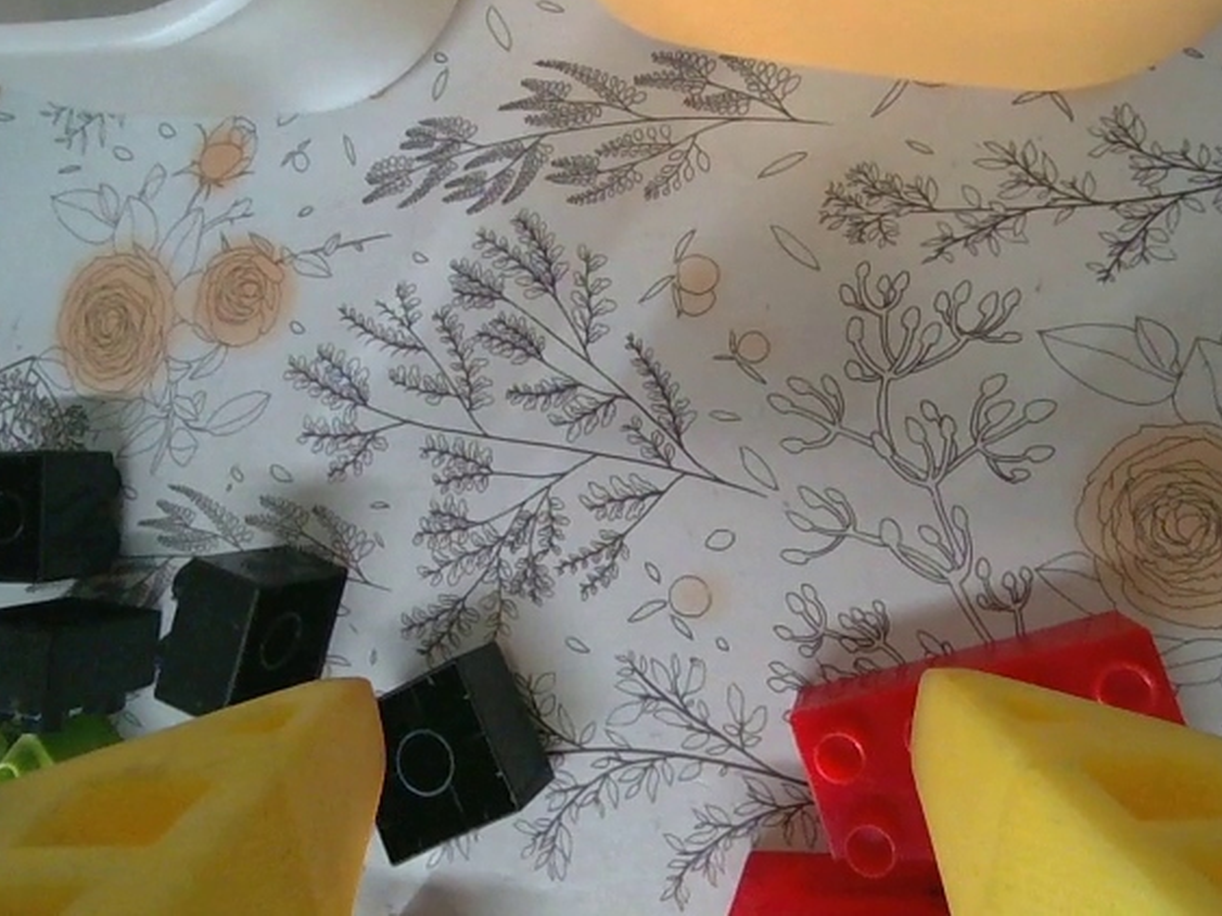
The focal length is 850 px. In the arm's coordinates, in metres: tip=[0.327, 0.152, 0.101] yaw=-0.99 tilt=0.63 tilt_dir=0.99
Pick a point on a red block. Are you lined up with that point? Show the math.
Red block: at (1040, 665)
Where the gripper would land if lowered vertically: (764, 618)
Gap right in the image: about 0.050 m
Gap up in the image: about -0.005 m
Image right, in the arm's axes = (cos(yaw), sin(yaw)) = (cos(-0.99), sin(-0.99)) = (0.549, -0.836)
Image up, in the arm's axes = (-sin(yaw), cos(yaw)) = (0.836, 0.549)
Move = gap right * image right + gap up * image up = 0.050 * (0.549, -0.836) + (-0.005) * (0.836, 0.549) = (0.023, -0.045) m
Goal = tip + move = (0.327, 0.152) + (0.023, -0.045) = (0.350, 0.107) m
Distance to move = sqrt(0.023^2 + (-0.045)^2) = 0.051 m
Lined up (within 0.02 m)? 0.051 >= 0.02, so no
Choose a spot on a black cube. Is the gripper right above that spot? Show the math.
Black cube: at (456, 756)
Where the gripper would land if lowered vertically: (764, 618)
Gap right in the image: about -0.058 m
Gap up in the image: about -0.025 m
Image right, in the arm's axes = (cos(yaw), sin(yaw)) = (cos(-0.99), sin(-0.99)) = (0.549, -0.836)
Image up, in the arm's axes = (-sin(yaw), cos(yaw)) = (0.836, 0.549)
Move = gap right * image right + gap up * image up = -0.058 * (0.549, -0.836) + (-0.025) * (0.836, 0.549) = (-0.053, 0.035) m
Goal = tip + move = (0.327, 0.152) + (-0.053, 0.035) = (0.274, 0.187) m
Distance to move = sqrt((-0.053)^2 + 0.035^2) = 0.064 m
Lined up (within 0.02 m)? 0.064 >= 0.02, so no
